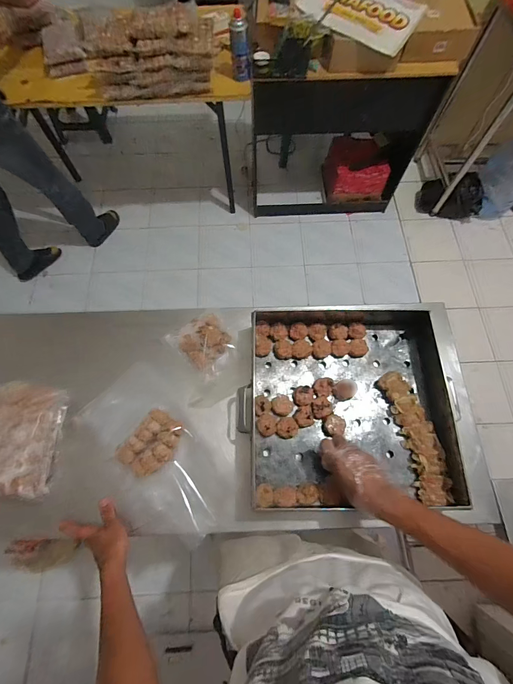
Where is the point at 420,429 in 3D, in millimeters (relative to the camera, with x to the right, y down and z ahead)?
(341, 183, 652)

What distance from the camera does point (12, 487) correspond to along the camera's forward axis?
1.898 ft

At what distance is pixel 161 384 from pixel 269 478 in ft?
1.075

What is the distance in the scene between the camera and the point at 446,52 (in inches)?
47.29

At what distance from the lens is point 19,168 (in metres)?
1.414

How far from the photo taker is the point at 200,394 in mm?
694

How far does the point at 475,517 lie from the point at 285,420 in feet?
1.473

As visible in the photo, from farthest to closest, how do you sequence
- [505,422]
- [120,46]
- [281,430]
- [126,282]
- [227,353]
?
[126,282]
[505,422]
[120,46]
[227,353]
[281,430]

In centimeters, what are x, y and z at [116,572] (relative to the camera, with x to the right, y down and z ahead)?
(-22.1, 36.2, 49.2)

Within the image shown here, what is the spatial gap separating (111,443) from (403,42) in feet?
5.303

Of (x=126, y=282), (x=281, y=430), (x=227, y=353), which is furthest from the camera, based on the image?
(x=126, y=282)

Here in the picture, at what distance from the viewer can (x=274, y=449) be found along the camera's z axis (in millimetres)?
667

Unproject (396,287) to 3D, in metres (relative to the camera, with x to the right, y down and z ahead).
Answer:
(0.804, -0.313, 1.791)

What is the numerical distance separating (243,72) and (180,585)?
200.9 centimetres

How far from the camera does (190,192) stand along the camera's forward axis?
2.524 meters

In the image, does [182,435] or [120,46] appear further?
[120,46]

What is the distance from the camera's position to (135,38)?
3.420ft

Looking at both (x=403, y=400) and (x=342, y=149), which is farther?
(x=342, y=149)

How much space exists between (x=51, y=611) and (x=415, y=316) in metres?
1.725

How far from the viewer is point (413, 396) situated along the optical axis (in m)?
0.679

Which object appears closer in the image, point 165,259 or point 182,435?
point 182,435

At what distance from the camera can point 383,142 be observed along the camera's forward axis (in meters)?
1.692

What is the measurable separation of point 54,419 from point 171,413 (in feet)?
0.786
